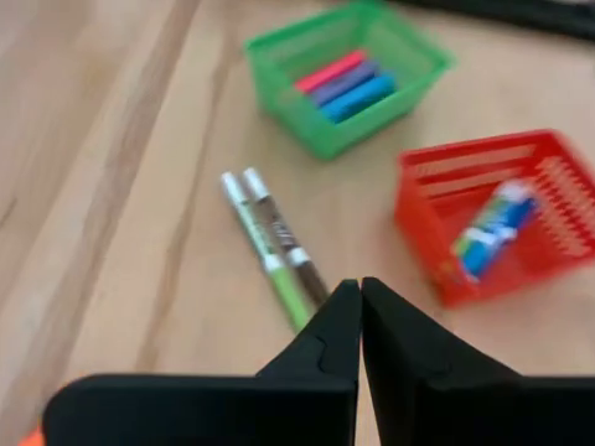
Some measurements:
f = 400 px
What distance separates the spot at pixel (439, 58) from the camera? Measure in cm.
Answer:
About 35 centimeters.
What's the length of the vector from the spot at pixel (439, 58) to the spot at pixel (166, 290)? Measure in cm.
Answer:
About 30 centimeters.
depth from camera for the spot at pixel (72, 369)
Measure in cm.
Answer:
About 23 centimeters.
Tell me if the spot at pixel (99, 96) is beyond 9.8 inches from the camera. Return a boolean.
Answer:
True
